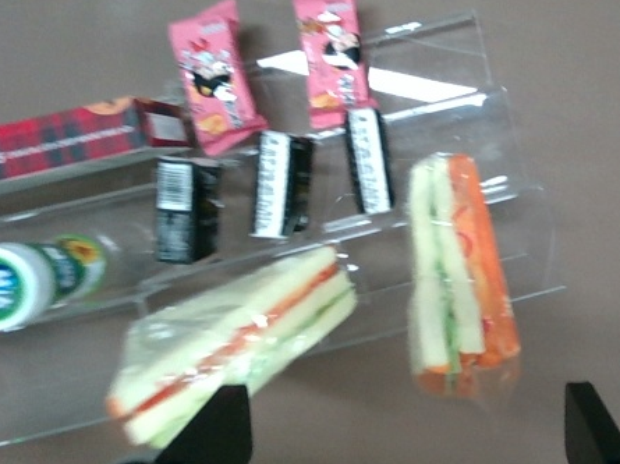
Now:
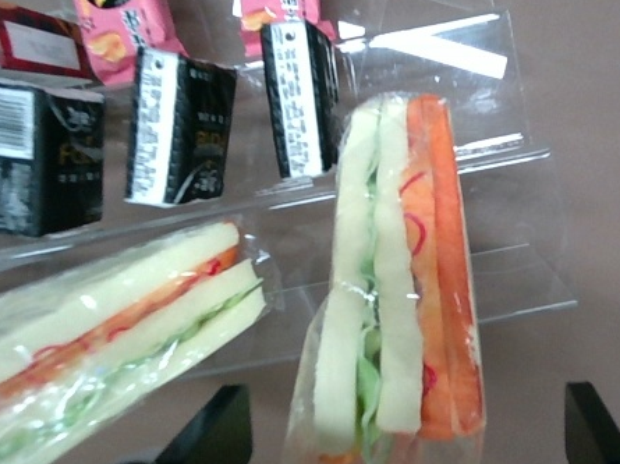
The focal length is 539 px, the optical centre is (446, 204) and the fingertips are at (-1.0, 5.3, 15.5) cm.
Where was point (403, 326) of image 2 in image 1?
[466, 297]
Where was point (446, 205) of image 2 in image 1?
[482, 226]
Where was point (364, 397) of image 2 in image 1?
[450, 337]
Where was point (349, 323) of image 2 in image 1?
[434, 298]
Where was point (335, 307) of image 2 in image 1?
[424, 289]
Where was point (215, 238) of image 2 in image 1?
[323, 257]
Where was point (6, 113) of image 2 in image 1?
[172, 180]
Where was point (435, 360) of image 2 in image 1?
[488, 316]
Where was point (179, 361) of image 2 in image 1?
[312, 337]
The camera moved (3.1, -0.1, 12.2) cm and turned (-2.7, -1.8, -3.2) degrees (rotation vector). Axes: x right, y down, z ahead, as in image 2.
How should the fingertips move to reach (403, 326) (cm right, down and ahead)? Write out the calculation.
Match in image 1: (466, 297)
Lens distortion: small
With the camera's turn undone = (466, 297) rotated by (2.7, 1.8, 3.2) degrees = (478, 273)
Parallax in x = 478 - 403 = 75 px
Pixels from centre = 478 - 446 = 32 px
Depth = (focal length × move right - pixels from centre × move ahead) / parallax = (539 × 3.1 - 32 × 12.2) / 75 = (1670.9 - 390.4) / 75 = 1280.5 / 75 = 17.1 cm
Right of the camera = (x - centre x) × depth / focal length = (403 - 446) × 17.1 / 539 = -1.4 cm
Down from the camera = (y - centre y) × depth / focal length = (326 - 204) × 17.1 / 539 = 3.9 cm
From the fingertips = (right, down, depth) - fingertips = (-1.4, 3.9, 17.1) - (-1.0, 5.3, 15.5) = (-0.4, -1.4, 1.6) cm
Between the fingers? no
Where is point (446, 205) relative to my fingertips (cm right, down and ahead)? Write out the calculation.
Match in image 1: (482, 226)
Lens distortion: small
With the camera's turn undone = (482, 226) rotated by (2.7, 1.8, 3.2) degrees = (498, 203)
Parallax in x = 498 - 446 = 52 px
Pixels from centre = 498 - 446 = 52 px
Depth = (focal length × move right - pixels from centre × move ahead) / parallax = (539 × 3.1 - 52 × 12.2) / 52 = (1670.9 - 634.4) / 52 = 1036.5 / 52 = 19.9 cm
Right of the camera = (x - centre x) × depth / focal length = (446 - 446) × 19.9 / 539 = 0.0 cm
Down from the camera = (y - centre y) × depth / focal length = (205 - 204) × 19.9 / 539 = 0.0 cm
From the fingertips = (right, down, depth) - fingertips = (0.0, 0.0, 19.9) - (-1.0, 5.3, 15.5) = (1.0, -5.3, 4.4) cm
Between the fingers? no
